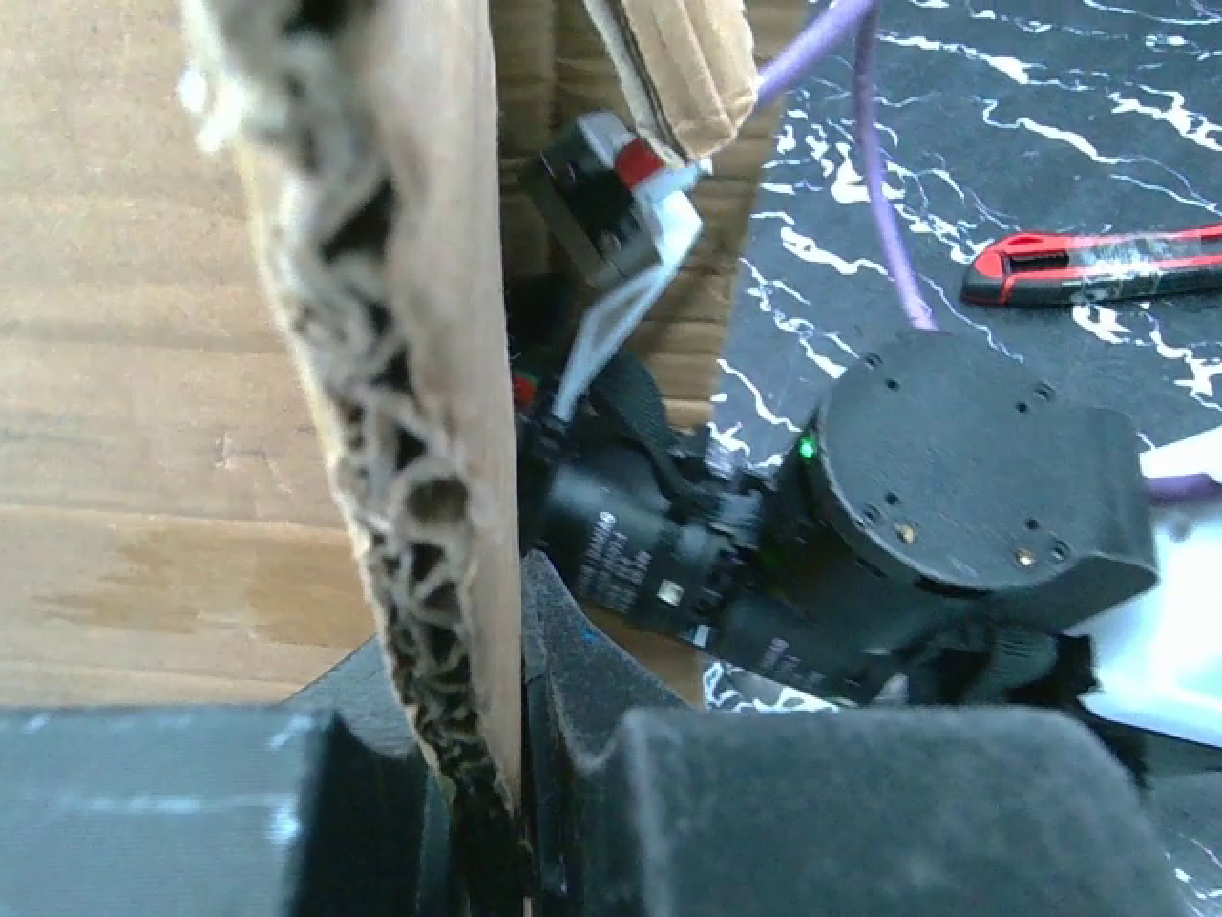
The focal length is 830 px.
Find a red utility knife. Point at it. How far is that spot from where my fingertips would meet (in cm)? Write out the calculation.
Where the fingertips would meet: at (500, 565), depth ≈ 14.9 cm
Red utility knife: at (1037, 268), depth ≈ 41.7 cm
Forward = object depth − fingertip depth = 41.7 − 14.9 = 26.8 cm
Right of the fingertips ≈ 27.0 cm
Down from the fingertips ≈ -11.9 cm
Straight-line distance = √(forward² + right² + down²) = √(26.8² + 27.0² + (-11.9)²) = 39.9 cm
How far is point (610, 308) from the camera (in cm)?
21.6
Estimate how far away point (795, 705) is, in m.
0.36
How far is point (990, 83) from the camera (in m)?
0.50
